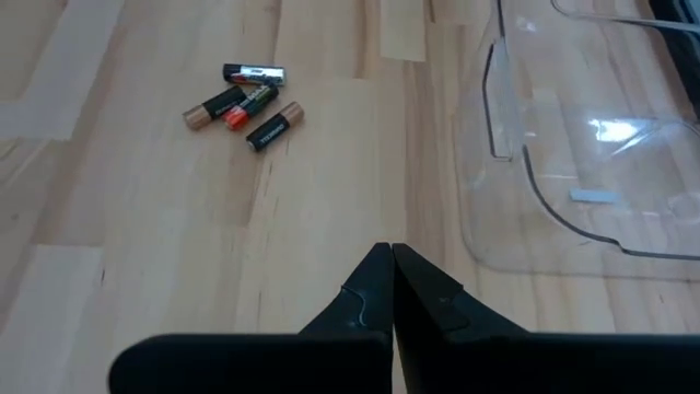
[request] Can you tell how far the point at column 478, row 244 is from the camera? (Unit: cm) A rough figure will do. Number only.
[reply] 25
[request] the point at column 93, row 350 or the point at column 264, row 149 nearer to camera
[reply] point at column 93, row 350
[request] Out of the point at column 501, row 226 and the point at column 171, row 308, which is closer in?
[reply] point at column 171, row 308
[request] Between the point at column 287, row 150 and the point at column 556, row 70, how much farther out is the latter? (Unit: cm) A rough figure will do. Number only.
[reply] 6
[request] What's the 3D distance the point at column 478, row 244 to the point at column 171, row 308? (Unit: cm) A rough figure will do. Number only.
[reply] 21
